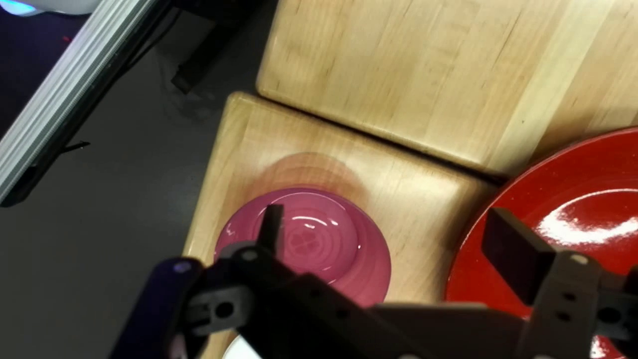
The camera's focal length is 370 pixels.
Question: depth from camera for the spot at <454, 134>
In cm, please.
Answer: 26.4 centimetres

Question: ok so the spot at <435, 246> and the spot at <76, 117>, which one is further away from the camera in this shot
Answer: The spot at <76, 117>

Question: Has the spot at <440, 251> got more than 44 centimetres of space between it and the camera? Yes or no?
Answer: No

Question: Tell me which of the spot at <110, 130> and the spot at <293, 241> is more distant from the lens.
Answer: The spot at <110, 130>

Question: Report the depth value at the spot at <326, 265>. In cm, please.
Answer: 29.1 centimetres

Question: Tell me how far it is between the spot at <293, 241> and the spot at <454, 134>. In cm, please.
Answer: 14.5 centimetres

